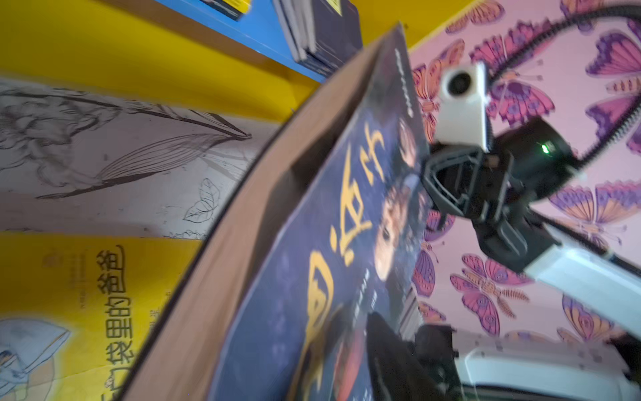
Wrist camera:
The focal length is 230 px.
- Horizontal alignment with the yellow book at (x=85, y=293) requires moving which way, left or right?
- Left.
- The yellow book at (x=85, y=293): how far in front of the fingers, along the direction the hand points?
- 5.6 cm.
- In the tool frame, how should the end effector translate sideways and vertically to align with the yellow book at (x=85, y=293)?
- Left: 15.9 cm and down: 4.4 cm.
